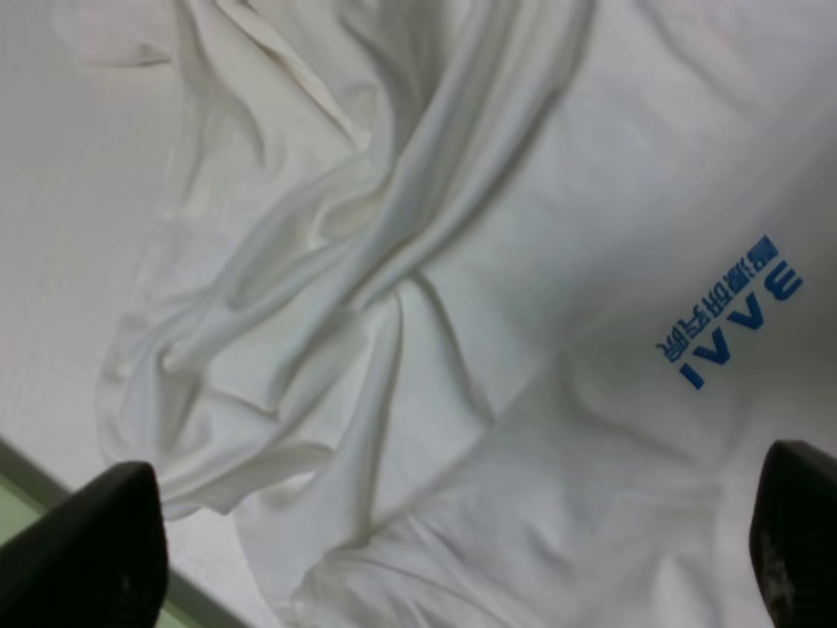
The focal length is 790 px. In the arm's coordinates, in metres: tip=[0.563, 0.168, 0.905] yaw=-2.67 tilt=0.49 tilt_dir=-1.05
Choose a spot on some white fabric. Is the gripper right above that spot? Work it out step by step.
White fabric: at (446, 216)
Where the gripper would land: (445, 442)
Error right in the picture ≈ 0.001 m
Error up in the picture ≈ 0.079 m
Picture right, in the arm's axes = (cos(yaw), sin(yaw)) = (cos(-2.67), sin(-2.67)) = (-0.891, -0.454)
Picture up, in the arm's axes = (-sin(yaw), cos(yaw)) = (0.454, -0.891)
Move = error right × picture right + error up × picture up = 0.001 × (-0.891, -0.454) + 0.079 × (0.454, -0.891) = (0.035, -0.071) m
New position = tip + move = (0.563, 0.168) + (0.035, -0.071) = (0.598, 0.097) m
Length of the move = √(0.035² + (-0.071)²) = 0.079 m
Lined up (within 0.02 m)? 0.079 ≥ 0.02, so no
